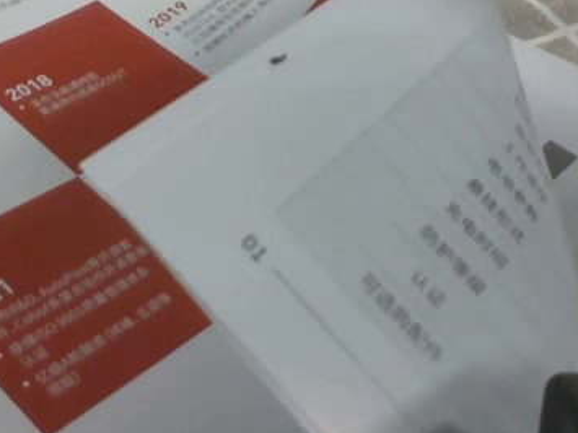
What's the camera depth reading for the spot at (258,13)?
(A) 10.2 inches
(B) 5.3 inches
(A) 10.2 inches
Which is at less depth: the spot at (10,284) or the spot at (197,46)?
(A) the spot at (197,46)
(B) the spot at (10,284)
(B) the spot at (10,284)
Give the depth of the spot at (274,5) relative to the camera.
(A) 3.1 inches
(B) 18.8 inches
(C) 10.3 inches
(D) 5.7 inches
(C) 10.3 inches
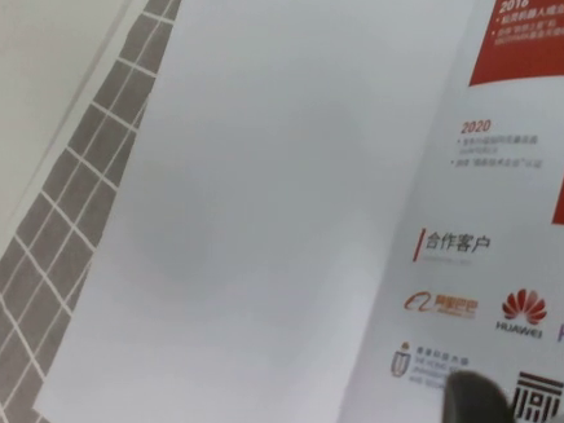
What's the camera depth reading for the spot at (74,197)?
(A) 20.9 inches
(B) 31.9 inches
(A) 20.9 inches
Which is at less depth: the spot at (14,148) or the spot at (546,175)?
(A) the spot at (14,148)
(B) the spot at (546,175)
(B) the spot at (546,175)
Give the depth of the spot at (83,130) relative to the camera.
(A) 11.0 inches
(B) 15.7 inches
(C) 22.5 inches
(C) 22.5 inches
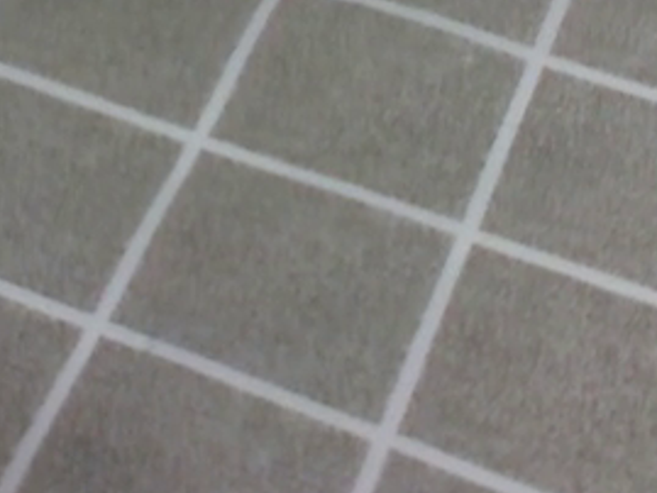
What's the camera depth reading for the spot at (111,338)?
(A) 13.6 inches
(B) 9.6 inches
(B) 9.6 inches
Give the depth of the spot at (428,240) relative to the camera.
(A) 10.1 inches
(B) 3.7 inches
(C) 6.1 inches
(A) 10.1 inches
